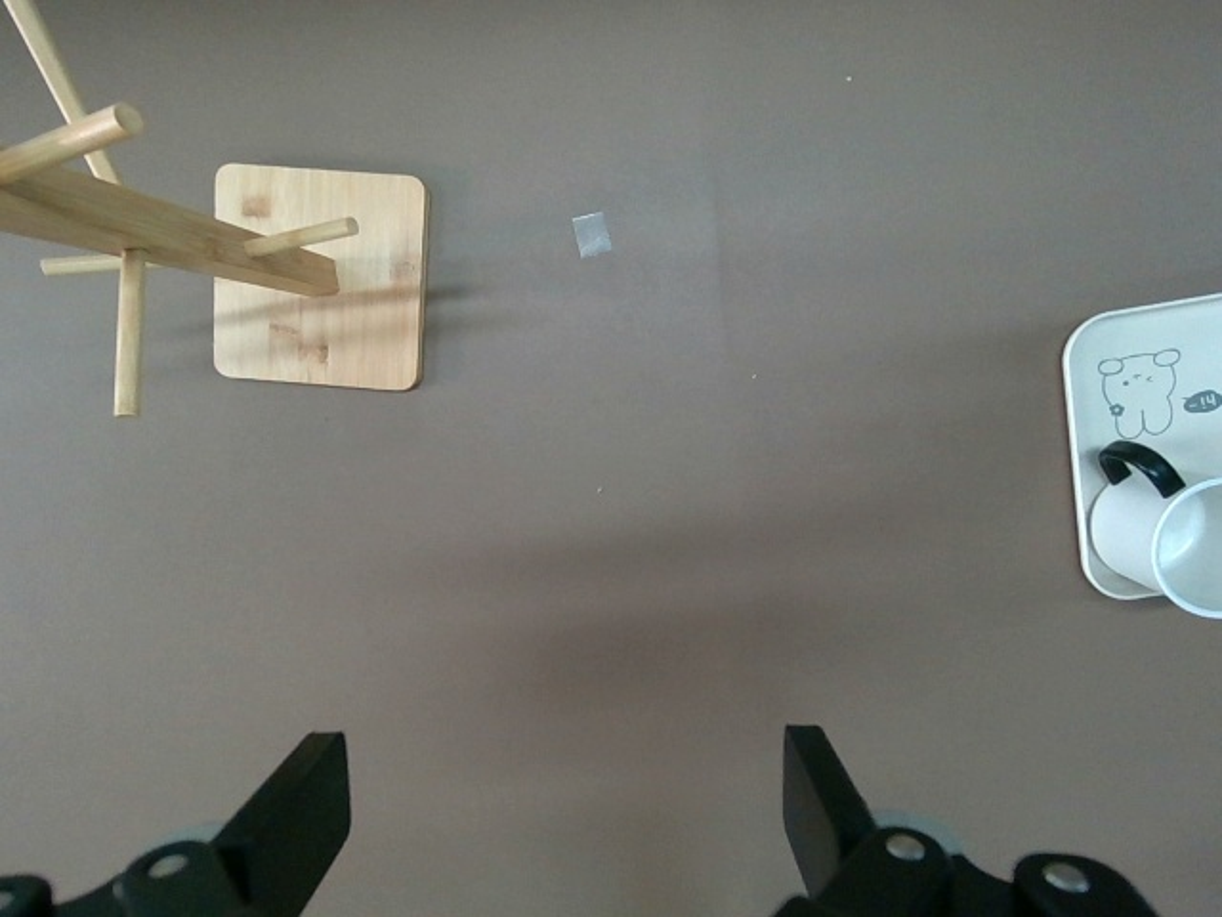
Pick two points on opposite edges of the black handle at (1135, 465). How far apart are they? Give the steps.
Actual size ≈ 5.7 cm
Edges: (1099, 456), (1180, 477)
Apparent size = √((1180 − 1099)² + (477 − 456)²) = 84 px
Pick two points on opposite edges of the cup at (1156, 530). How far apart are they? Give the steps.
Actual size ≈ 9.4 cm
Edges: (1156, 451), (1156, 591)
Apparent size = 591 − 451 = 140 px
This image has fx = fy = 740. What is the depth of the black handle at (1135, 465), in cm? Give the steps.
Depth = focal length × actual size / apparent size = 740 × 5.7 / 84 = 50.2 cm
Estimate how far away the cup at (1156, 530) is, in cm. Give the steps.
Depth = focal length × actual size / apparent size = 740 × 9.4 / 140 = 49.7 cm
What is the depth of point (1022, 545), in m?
0.567
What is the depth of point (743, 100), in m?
0.536
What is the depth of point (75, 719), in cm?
61.7
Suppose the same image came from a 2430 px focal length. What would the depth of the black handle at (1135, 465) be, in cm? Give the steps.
Depth = focal length × actual size / apparent size = 2430 × 5.7 / 84 = 164.9 cm
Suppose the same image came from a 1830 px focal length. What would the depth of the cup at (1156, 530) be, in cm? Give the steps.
Depth = focal length × actual size / apparent size = 1830 × 9.4 / 140 = 122.9 cm
